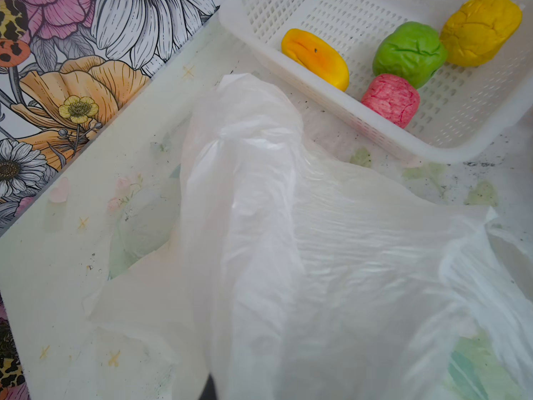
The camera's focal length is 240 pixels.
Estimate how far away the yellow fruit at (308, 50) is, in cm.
36.0
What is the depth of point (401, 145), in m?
0.23
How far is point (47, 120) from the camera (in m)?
0.44
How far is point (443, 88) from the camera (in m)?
0.33
